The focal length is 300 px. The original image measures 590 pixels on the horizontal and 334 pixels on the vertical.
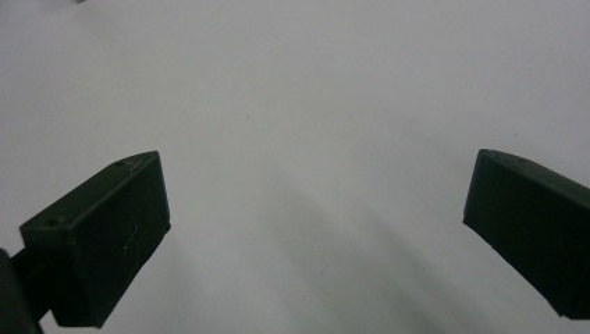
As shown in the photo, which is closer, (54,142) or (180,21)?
(54,142)

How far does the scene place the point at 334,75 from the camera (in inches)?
7.68

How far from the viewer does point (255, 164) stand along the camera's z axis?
16.5 cm

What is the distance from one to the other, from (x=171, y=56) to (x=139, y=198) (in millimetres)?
191

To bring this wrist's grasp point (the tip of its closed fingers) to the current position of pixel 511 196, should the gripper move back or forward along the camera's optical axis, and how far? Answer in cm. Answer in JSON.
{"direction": "back", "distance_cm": 3.8}

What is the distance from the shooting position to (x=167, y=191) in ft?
0.537

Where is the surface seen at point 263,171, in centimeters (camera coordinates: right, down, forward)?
(-1.6, 0.3, 16.2)

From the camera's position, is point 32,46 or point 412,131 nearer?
point 412,131

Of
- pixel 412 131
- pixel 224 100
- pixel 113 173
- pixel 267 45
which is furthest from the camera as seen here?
pixel 267 45

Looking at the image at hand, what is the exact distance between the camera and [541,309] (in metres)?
0.112

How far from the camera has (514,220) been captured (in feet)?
0.242

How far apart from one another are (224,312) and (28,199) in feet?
0.459

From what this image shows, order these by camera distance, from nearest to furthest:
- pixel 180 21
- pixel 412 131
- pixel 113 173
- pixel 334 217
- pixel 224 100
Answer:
pixel 113 173
pixel 334 217
pixel 412 131
pixel 224 100
pixel 180 21

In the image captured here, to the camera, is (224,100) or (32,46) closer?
(224,100)

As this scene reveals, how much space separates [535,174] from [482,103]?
0.114 meters

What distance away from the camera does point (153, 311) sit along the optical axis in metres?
0.131

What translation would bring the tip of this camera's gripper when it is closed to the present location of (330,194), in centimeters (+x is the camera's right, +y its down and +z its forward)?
(0.9, 0.7, 3.8)

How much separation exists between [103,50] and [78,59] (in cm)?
2.1

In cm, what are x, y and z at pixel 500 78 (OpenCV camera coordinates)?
(12.0, -5.1, 17.5)

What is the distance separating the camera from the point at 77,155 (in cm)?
18.8

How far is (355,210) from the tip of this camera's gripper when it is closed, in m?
0.039

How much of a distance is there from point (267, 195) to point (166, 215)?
0.072 metres

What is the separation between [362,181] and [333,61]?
0.094 meters

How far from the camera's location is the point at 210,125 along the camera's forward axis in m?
0.186

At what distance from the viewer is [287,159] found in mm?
164

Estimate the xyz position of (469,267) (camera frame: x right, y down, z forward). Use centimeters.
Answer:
(7.2, 4.1, 12.3)

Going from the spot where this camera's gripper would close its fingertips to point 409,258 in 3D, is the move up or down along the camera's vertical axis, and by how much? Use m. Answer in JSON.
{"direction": "down", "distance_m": 0.032}
